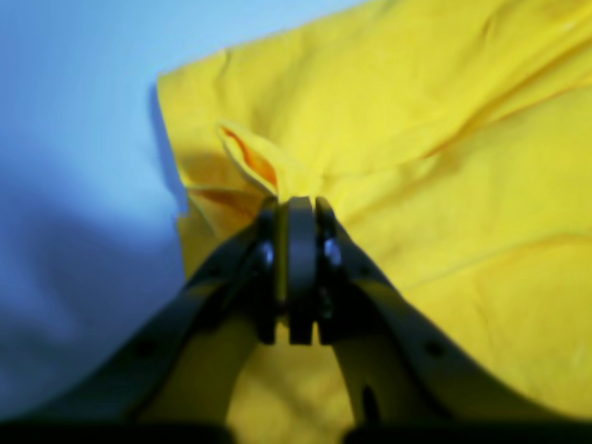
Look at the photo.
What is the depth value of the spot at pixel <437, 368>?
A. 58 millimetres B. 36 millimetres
A
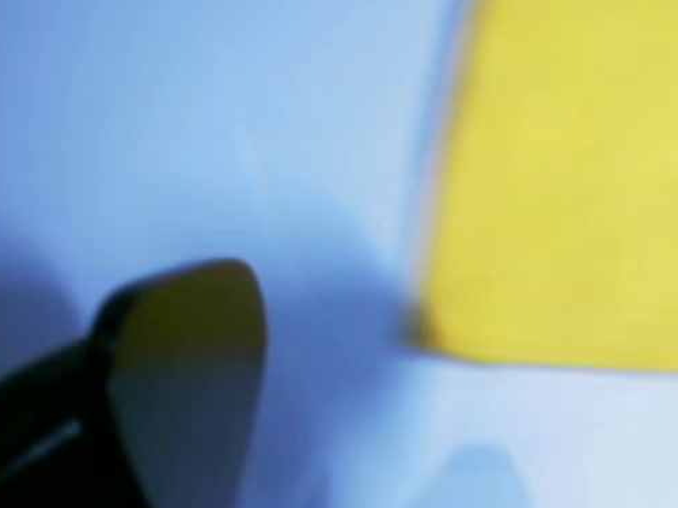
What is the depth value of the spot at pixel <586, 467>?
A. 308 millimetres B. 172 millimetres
B
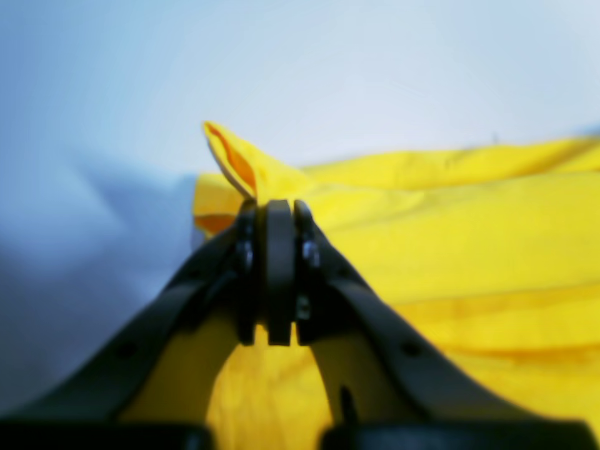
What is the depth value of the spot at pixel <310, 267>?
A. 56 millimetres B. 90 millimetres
B
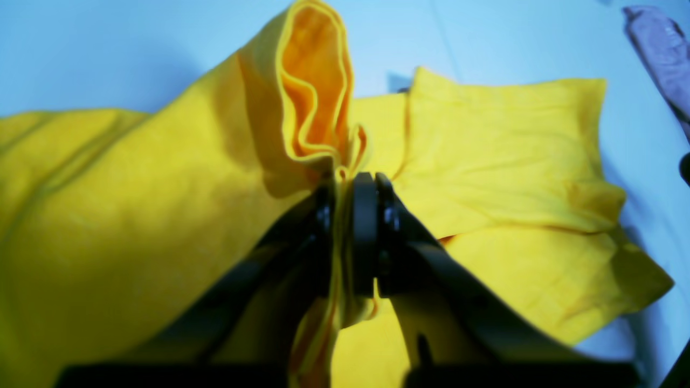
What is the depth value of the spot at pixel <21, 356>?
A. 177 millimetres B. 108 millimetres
B
